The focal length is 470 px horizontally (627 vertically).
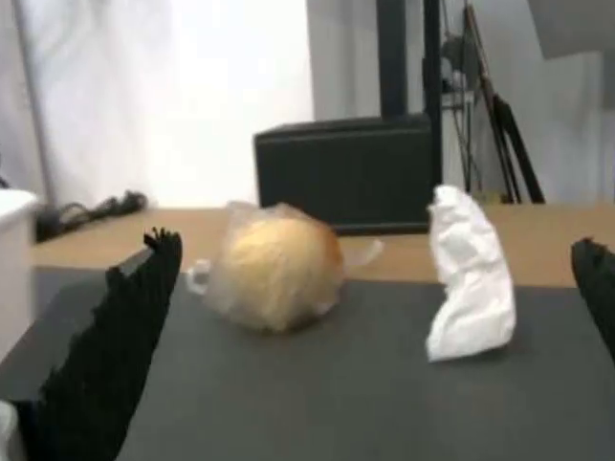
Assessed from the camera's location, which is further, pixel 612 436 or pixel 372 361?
pixel 372 361

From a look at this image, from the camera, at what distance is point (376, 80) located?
3.147 feet

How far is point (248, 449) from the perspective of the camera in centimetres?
23.0

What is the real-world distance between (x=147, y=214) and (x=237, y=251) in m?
0.50

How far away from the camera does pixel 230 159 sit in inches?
29.70

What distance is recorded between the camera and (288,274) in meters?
0.31

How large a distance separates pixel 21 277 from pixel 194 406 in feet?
0.37

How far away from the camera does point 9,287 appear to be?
26.2cm

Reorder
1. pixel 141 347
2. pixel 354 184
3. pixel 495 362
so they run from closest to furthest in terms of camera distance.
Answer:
pixel 141 347
pixel 495 362
pixel 354 184

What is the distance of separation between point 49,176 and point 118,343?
37.03 inches

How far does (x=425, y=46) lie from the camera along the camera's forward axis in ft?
4.02

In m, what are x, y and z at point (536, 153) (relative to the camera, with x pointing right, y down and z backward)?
(1.269, -0.321, -2.508)

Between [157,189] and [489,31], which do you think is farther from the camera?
[489,31]

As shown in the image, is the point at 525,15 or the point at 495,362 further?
the point at 525,15

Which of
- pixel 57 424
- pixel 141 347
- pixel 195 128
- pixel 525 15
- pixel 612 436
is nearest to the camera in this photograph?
pixel 57 424

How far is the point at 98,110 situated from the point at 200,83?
0.709 ft

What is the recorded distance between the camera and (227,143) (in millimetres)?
752

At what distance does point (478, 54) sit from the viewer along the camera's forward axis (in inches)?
95.51

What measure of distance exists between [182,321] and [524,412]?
242 millimetres

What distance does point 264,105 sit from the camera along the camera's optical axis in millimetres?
713

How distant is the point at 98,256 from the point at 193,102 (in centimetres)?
27.1

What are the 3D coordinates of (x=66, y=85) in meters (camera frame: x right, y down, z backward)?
(-0.425, -0.192, -0.853)

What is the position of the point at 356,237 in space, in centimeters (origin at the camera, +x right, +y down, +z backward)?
(5.4, 0.6, -51.1)
